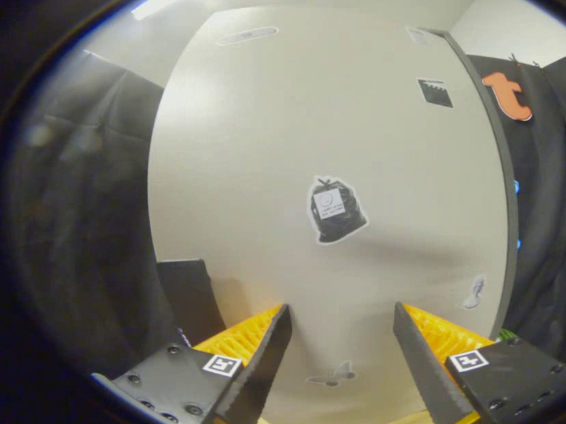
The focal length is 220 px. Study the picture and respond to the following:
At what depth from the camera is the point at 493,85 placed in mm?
377

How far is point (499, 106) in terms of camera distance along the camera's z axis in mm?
389

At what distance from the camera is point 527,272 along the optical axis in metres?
0.39

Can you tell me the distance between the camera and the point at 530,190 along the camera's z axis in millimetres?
373

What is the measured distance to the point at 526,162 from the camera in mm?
372

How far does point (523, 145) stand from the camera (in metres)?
0.37

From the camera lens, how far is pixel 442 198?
0.17m

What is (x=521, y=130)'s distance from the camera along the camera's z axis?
35.7 cm
